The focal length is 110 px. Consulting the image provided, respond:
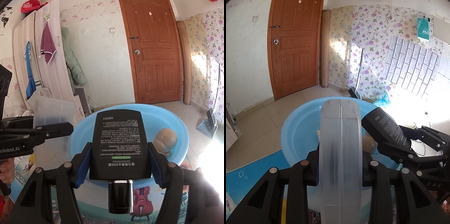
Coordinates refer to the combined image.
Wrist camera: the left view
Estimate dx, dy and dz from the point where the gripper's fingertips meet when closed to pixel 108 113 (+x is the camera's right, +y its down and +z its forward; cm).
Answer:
(-1.4, -3.9, 0.6)

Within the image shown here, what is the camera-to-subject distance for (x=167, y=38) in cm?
118.9

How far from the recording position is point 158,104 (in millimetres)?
1666

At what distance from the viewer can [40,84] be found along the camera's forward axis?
0.843m

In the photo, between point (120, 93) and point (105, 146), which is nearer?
point (105, 146)

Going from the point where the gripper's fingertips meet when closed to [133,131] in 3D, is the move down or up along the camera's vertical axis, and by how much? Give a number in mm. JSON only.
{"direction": "up", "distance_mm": 20}

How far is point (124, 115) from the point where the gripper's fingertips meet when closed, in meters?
0.038

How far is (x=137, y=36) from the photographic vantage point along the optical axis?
1231 mm

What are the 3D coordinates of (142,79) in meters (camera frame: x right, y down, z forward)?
(0.460, -0.500, 1.545)

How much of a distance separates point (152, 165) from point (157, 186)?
141 mm

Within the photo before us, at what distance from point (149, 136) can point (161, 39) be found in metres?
1.647

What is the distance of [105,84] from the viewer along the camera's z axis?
1.602 metres

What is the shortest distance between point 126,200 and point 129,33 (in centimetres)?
169.7

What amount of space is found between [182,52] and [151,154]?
188.3 centimetres

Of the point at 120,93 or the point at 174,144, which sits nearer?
the point at 174,144

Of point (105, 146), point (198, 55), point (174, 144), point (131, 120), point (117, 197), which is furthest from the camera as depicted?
point (198, 55)

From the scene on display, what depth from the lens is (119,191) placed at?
0.072 m

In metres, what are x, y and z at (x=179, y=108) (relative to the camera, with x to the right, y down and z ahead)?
(1.042, -0.056, 1.407)

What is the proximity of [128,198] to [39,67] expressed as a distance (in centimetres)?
118.1

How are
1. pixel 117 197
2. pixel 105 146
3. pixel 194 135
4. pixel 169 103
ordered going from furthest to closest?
pixel 169 103, pixel 194 135, pixel 105 146, pixel 117 197

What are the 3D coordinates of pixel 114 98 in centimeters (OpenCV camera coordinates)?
(3.9, -21.6, 170.8)

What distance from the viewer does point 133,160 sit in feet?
0.291

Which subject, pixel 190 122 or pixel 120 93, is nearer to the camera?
pixel 190 122

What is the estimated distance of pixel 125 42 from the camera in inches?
50.79

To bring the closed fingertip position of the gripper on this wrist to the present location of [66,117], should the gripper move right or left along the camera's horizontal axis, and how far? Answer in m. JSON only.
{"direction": "left", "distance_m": 0.072}

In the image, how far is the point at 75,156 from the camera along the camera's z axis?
0.276 ft

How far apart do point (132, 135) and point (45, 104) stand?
11.4cm
